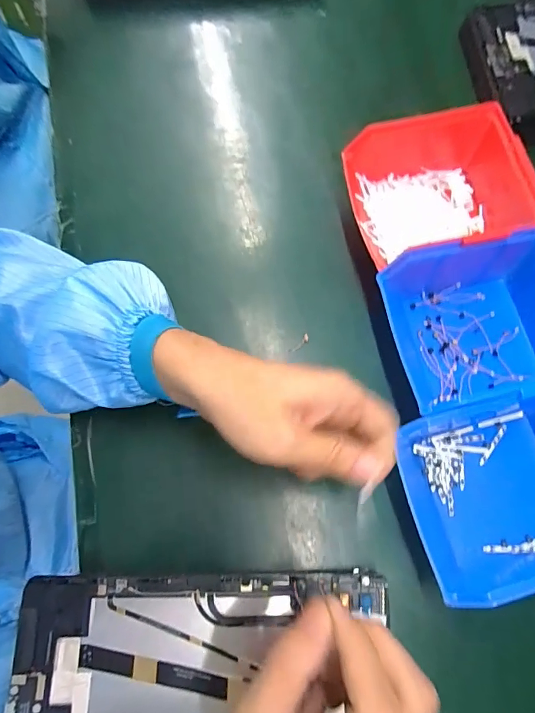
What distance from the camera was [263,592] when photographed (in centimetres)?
27.0

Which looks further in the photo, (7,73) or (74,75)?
(7,73)

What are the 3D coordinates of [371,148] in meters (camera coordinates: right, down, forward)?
(0.090, -0.170, 0.384)

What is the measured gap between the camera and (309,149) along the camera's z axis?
439 millimetres

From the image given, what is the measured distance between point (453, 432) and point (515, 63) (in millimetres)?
386

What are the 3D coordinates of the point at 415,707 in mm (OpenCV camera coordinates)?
(60, 143, 153)

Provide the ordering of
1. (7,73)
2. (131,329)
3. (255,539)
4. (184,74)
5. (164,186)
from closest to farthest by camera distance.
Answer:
1. (131,329)
2. (255,539)
3. (164,186)
4. (184,74)
5. (7,73)

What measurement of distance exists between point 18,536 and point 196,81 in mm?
456

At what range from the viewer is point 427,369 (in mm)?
352

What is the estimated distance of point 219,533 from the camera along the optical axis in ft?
1.136

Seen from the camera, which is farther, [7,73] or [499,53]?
[7,73]

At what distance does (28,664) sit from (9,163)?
607 millimetres

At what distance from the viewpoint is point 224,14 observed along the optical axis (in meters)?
0.505

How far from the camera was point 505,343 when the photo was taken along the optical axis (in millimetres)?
362

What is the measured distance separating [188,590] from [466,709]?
2.645ft

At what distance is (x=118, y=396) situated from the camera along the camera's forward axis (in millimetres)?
290

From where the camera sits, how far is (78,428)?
1.109 feet

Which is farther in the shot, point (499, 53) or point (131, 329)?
point (499, 53)

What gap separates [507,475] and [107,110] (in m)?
0.498

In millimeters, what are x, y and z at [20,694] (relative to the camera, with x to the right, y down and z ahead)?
(-151, 209, 246)

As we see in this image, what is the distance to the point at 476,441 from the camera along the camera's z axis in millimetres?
332

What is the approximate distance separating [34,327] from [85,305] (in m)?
0.048

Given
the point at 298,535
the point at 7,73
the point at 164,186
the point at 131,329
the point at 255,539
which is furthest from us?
the point at 7,73
